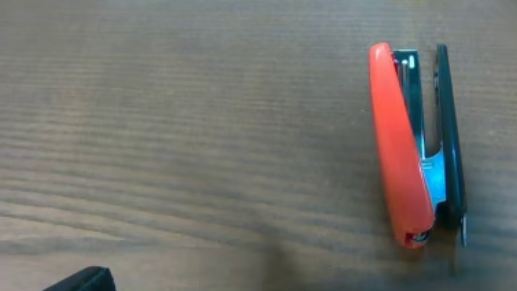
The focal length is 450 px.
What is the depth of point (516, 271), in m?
0.18
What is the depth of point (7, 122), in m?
0.26
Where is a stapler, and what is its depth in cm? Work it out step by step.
Position in the image: (421, 176)
Edges: (378, 149), (458, 139)
Apparent size = √((458 − 378)² + (149 − 139)²) = 81 px
True size ≈ 3.5 cm
Depth = focal length × true size ÷ apparent size = 450 × 3.5 ÷ 81 = 19.4 cm
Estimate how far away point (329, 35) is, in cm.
26.2
